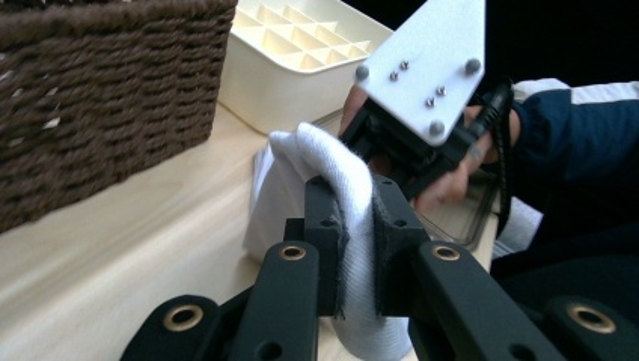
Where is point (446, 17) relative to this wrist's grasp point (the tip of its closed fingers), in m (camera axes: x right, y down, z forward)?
(0.057, -0.093, 0.056)

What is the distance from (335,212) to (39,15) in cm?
14.2

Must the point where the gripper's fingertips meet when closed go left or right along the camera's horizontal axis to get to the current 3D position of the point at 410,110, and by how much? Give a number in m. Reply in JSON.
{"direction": "right", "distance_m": 0.037}

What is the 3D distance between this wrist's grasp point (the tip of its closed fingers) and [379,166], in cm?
11.9

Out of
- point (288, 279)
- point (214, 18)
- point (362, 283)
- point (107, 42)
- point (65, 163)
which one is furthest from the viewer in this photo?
point (214, 18)

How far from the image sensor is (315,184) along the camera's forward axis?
109 millimetres

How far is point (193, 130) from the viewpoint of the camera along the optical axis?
0.257 meters

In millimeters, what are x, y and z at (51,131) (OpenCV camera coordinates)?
(-134, -25, 162)

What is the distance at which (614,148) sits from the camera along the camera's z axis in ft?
1.086

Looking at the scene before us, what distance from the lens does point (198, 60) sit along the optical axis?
0.216m

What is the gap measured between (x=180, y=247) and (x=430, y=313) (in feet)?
0.579

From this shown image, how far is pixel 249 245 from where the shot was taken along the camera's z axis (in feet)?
0.708

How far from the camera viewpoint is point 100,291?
172 mm

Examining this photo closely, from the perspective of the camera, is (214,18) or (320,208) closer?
(320,208)

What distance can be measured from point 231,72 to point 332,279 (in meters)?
0.260

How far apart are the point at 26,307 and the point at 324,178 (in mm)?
162

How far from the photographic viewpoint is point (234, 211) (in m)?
0.240

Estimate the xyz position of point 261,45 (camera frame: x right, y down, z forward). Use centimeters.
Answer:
(-7.2, -16.6, 40.2)

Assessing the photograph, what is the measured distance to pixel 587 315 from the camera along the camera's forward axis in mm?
56

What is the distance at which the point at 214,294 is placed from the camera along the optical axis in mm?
193

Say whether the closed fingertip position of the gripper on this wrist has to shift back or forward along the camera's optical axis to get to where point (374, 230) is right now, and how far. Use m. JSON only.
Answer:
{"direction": "back", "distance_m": 0.022}

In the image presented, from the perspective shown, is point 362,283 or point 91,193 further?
point 91,193

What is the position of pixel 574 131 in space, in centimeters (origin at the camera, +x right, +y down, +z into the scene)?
(25.7, -4.9, 32.6)

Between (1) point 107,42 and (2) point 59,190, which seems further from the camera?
(2) point 59,190

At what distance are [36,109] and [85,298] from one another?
0.096m

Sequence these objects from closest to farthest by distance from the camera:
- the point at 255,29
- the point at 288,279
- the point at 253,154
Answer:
the point at 288,279 → the point at 253,154 → the point at 255,29

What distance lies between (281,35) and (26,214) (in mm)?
311
